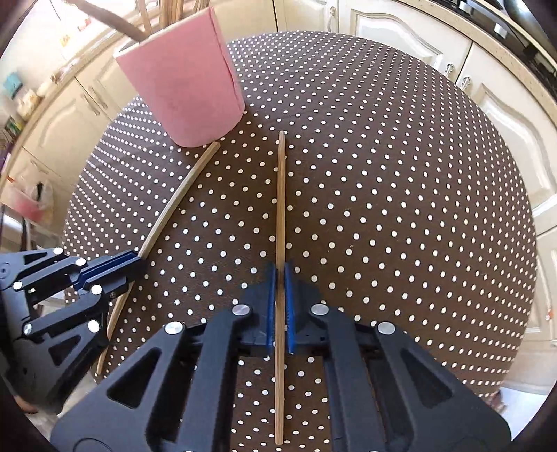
Estimate the true distance between point (280, 48) and point (113, 244). In inches, please. 12 inches
Estimate depth: point (254, 282). In inches, please. 5 inches
In this picture, how far from the camera is point (356, 102)? In inches, please. 7 inches
For the log: distance between point (139, 233) and point (186, 312)? In inches, please. 3 inches
Compute the depth of point (280, 48) in camera coordinates. In inches, please. 9 inches
